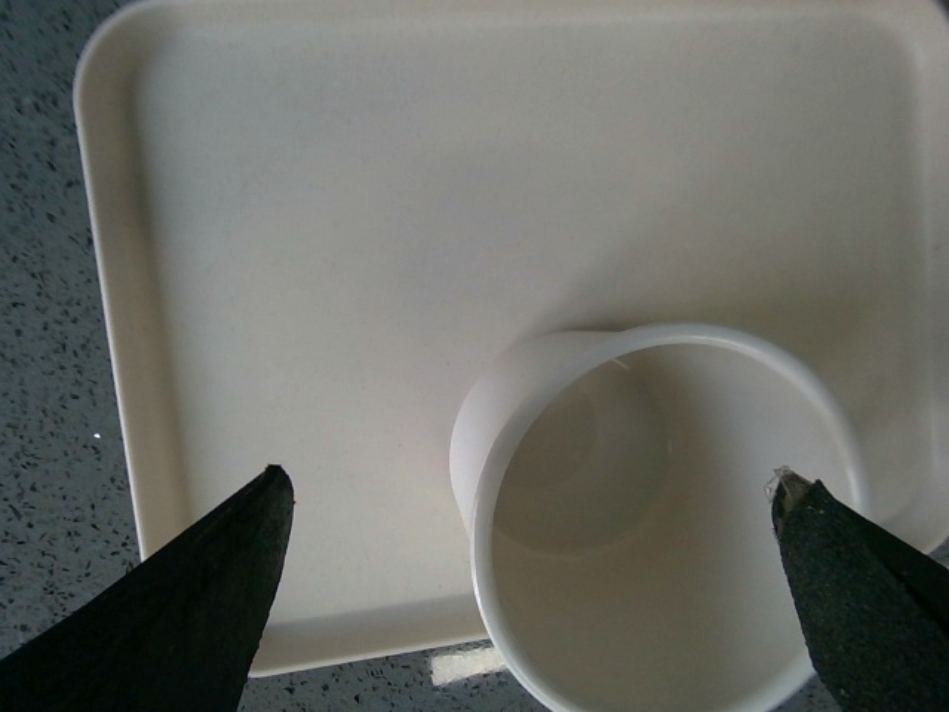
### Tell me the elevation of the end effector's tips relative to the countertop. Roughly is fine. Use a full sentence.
The tool tip's height over the countertop is 11 cm.

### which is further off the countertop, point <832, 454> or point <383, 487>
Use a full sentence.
Of point <832, 454> and point <383, 487>, point <832, 454> is higher.

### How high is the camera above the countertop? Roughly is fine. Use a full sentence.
The camera is 21 cm above the countertop.

